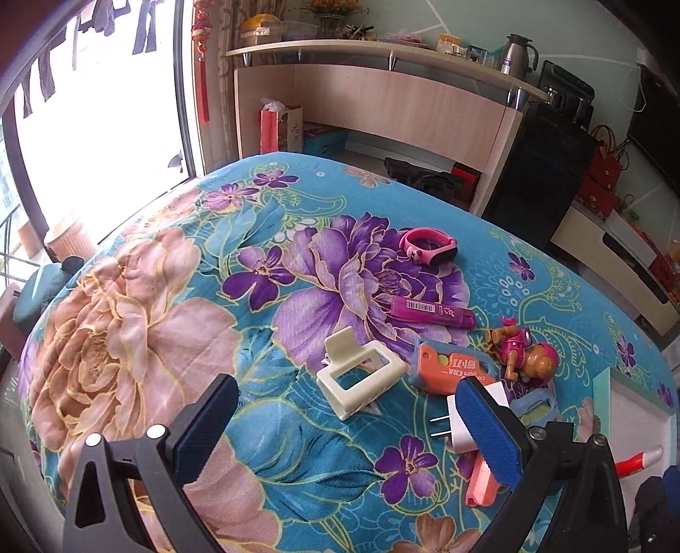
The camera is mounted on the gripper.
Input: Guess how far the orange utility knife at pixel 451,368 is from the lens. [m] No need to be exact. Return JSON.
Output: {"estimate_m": 0.18}
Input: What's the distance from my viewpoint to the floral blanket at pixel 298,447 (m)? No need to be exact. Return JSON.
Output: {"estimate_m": 0.15}
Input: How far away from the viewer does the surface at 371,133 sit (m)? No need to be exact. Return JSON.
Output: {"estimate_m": 1.25}
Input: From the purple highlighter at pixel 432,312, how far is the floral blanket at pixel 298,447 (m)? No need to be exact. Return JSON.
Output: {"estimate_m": 0.15}
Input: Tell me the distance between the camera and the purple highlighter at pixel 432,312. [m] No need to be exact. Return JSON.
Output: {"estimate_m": 0.22}
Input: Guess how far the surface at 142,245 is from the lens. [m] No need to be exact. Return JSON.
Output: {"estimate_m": 0.23}
